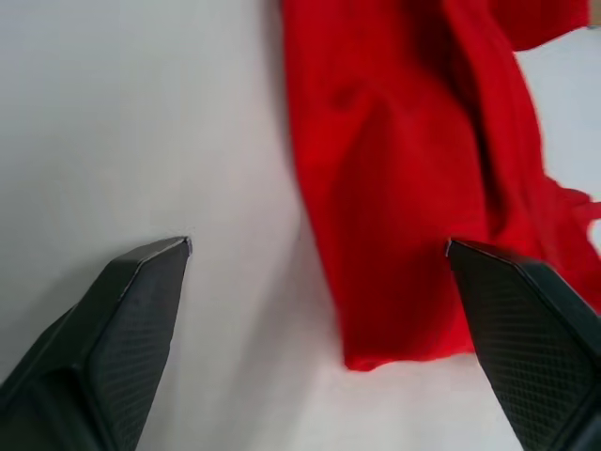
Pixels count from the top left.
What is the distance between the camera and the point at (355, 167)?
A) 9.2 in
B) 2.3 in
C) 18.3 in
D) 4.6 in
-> D
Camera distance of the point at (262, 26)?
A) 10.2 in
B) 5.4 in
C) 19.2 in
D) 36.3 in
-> B
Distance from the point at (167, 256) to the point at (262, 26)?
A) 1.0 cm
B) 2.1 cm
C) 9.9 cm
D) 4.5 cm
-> C
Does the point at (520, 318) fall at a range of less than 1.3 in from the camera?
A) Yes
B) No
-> B
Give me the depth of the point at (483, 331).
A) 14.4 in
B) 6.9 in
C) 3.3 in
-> C
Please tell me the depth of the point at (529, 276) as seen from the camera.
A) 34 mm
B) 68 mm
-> B
